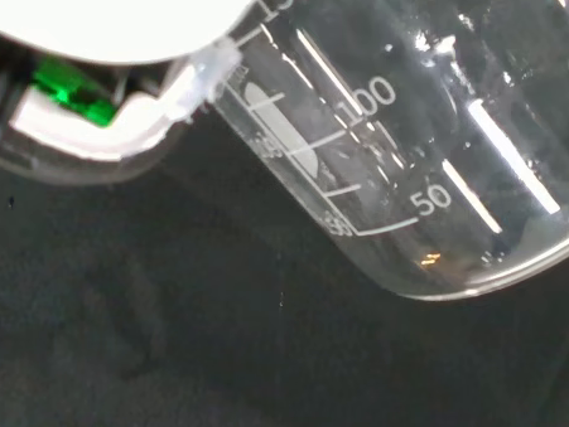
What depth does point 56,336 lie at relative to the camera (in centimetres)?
28.1

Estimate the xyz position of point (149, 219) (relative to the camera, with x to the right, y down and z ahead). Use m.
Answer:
(-0.051, 0.002, 0.290)

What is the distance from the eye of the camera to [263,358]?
1.044 ft

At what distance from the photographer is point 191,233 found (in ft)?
0.98

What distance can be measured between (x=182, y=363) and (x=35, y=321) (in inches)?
2.31

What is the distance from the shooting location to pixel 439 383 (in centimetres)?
36.0

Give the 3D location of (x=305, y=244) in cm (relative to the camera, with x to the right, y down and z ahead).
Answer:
(0.9, 1.3, 32.0)

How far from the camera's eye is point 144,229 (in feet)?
0.95

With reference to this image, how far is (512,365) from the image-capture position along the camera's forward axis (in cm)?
37.8

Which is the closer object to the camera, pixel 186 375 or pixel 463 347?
pixel 186 375

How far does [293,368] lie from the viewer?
1.066ft

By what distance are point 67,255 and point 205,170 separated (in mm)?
60

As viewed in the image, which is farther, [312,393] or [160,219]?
[312,393]

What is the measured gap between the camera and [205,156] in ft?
0.97

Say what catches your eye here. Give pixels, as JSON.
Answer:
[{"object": "handheld beaker", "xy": [477, 116]}]

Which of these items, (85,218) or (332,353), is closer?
(85,218)

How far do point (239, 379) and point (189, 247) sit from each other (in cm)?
6.0
